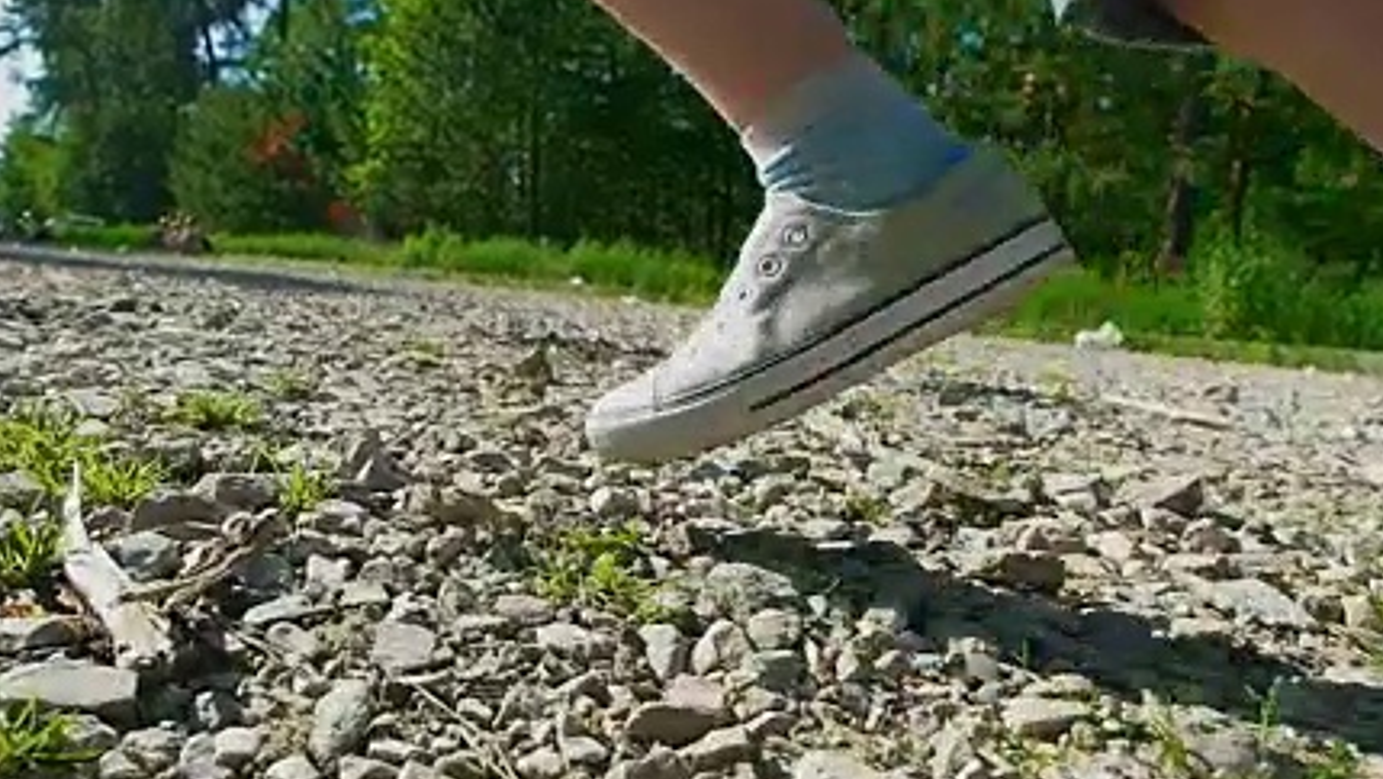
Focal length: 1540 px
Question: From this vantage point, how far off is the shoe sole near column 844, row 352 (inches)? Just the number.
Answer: 30.9

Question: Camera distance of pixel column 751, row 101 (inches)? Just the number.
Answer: 31.5

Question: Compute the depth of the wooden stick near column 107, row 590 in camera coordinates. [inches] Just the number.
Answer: 27.1

